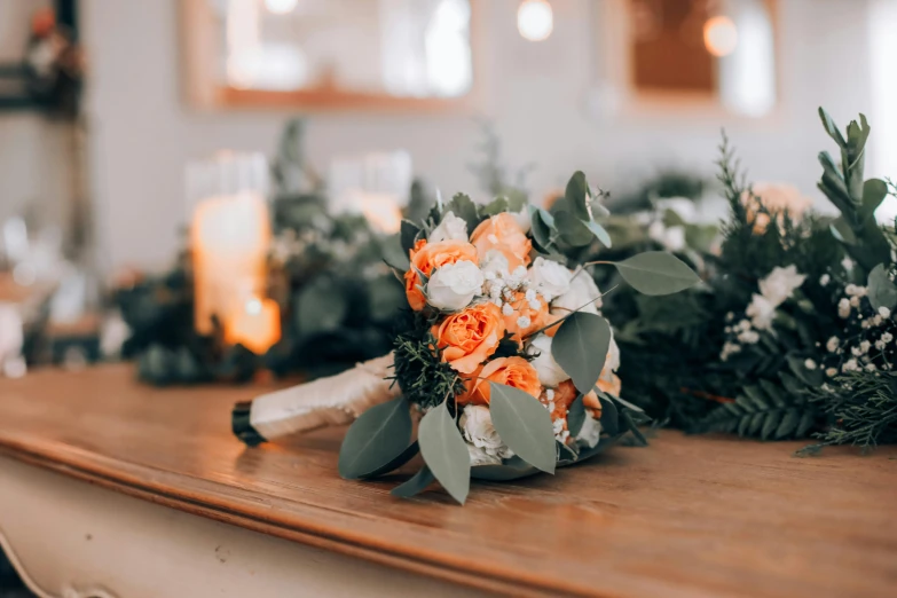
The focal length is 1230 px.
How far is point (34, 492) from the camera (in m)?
1.056
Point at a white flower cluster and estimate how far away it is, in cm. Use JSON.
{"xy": [762, 308], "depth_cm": 98.5}
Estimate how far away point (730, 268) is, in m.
1.034
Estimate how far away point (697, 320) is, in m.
1.037
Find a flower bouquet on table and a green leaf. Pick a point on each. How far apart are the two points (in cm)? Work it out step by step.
Flower bouquet on table: at (481, 354), depth ≈ 84.9 cm
Green leaf: at (446, 451), depth ≈ 80.8 cm
Offset across the image ≈ 6.7 cm
Depth offset = 84.9 − 80.8 = 4.1 cm
Straight-line distance = √(offset across the image² + depth offset²) = √(6.7² + 4.1²) = 7.9 cm
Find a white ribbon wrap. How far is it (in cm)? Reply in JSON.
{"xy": [324, 400], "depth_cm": 96.8}
